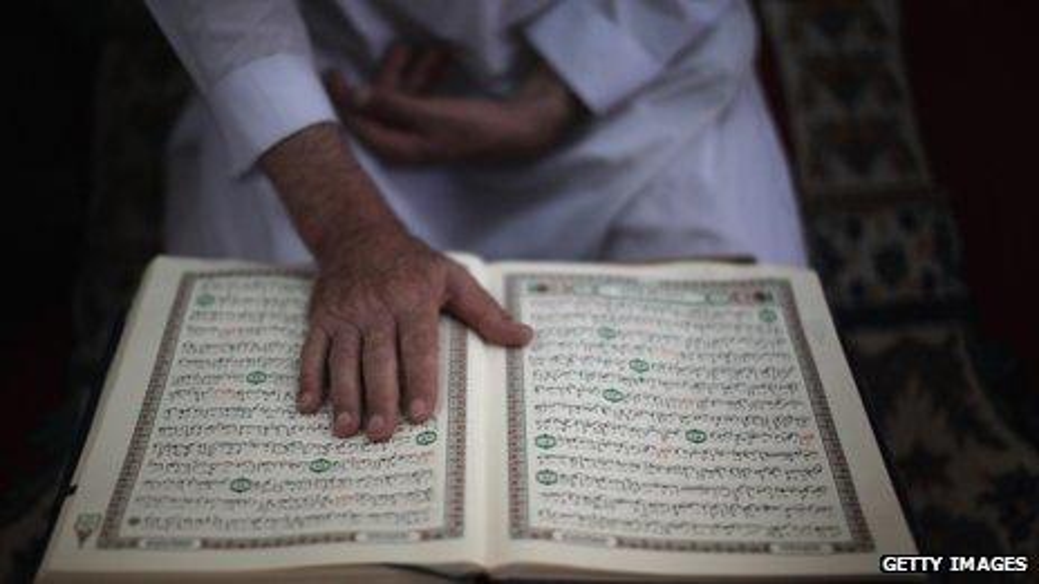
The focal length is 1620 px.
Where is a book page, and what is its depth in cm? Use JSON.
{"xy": [251, 444], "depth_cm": 98.5}
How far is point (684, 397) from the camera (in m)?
1.029
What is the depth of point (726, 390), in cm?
103.6
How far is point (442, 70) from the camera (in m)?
1.335
